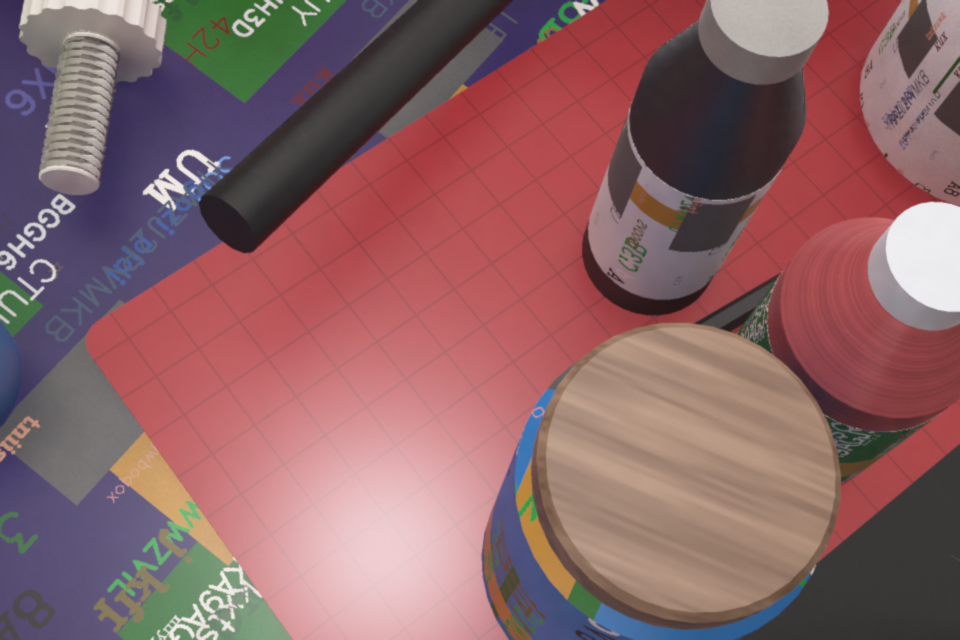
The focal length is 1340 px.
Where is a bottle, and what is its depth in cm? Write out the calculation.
Location: (700, 150)
Opposite edges: (626, 118), (777, 174)
Span in the image = sqrt((777 - 626)^2 + (174 - 118)^2) = 161 px
Real span ≈ 4.6 cm
Depth = focal length * real span / span in the image = 1340 * 4.6 / 161 = 38.3 cm
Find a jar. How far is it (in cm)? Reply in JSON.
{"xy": [662, 494], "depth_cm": 31.5}
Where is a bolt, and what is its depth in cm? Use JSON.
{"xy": [87, 76], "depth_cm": 44.8}
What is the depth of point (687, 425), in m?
0.321
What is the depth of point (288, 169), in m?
0.397
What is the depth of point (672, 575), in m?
0.308
